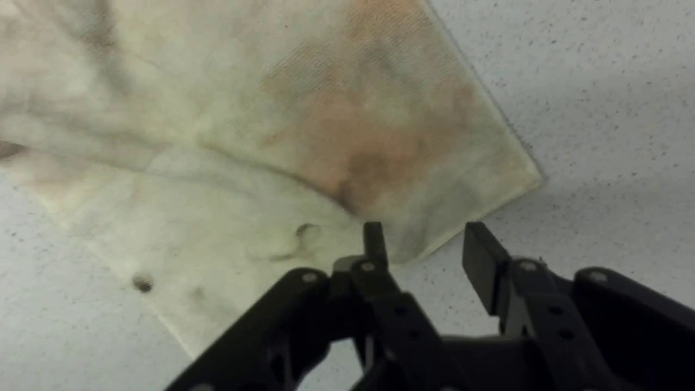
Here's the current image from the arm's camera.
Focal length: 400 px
- Point (24, 269) is how far from the camera, in cm?
= 28.0
- Point (118, 181) is how far from the camera, in cm?
= 25.7
- Point (450, 359) is how far from the camera, in cm?
= 7.8
- Point (167, 86) is how far from the camera, in cm?
= 23.5
